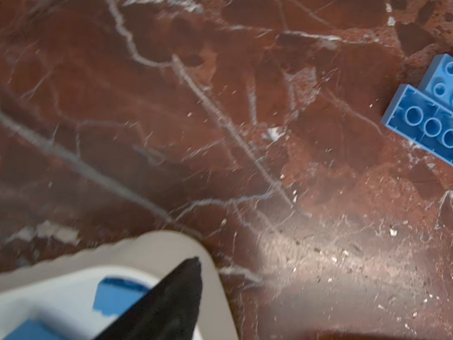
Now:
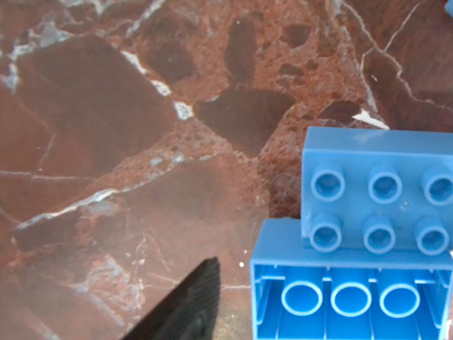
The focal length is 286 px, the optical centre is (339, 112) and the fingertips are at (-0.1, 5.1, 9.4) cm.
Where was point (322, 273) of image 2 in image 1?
[428, 107]
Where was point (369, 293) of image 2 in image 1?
[441, 128]
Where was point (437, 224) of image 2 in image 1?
out of view
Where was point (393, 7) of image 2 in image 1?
out of view
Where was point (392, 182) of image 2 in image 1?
out of view
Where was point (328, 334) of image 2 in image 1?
[416, 138]
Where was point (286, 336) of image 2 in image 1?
[399, 130]
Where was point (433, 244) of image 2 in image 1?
out of view
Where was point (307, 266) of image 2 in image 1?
[425, 99]
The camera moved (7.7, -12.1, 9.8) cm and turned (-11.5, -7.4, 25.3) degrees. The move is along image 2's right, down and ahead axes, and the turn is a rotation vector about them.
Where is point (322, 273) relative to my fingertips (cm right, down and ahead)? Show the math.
Same point in image 1: (428, 107)
Lens distortion: small
Without the rotation = (428, 107) rotated by (11.5, 7.4, -25.3) degrees = (449, -1)
Shift in y = -1 - 273 = -274 px
Pixels from centre = -1 - 112 = -113 px
Depth = (focal length * move down - pixels from centre * move ahead) / shift = (286 * (-12.1) - (-113) * 9.8) / (-274) = (-3460.6 - (-1107.4)) / (-274) = -2353.2 / (-274) = 8.6 cm
Right of the camera: about -0.5 cm
Down from the camera: about 4.5 cm
Offset = (right, down, depth) - fingertips = (-0.5, 4.5, 8.6) - (-0.1, 5.1, 9.4) = (-0.4, -0.6, -0.8) cm
Between the fingers? yes
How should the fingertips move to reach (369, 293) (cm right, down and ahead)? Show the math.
Same point in image 1: (441, 128)
Lens distortion: small
Without the rotation = (441, 128) rotated by (11.5, 7.4, -25.3) degrees = (471, 14)
Shift in y = 14 - 293 = -279 px
Pixels from centre = 14 - 112 = -98 px
Depth = (focal length * move down - pixels from centre * move ahead) / shift = (286 * (-12.1) - (-98) * 9.8) / (-279) = (-3460.6 - (-960.4)) / (-279) = -2500.2 / (-279) = 9.0 cm
Right of the camera: about 0.9 cm
Down from the camera: about 5.3 cm
Offset = (right, down, depth) - fingertips = (0.9, 5.3, 9.0) - (-0.1, 5.1, 9.4) = (1.0, 0.2, -0.4) cm
Between the fingers? yes
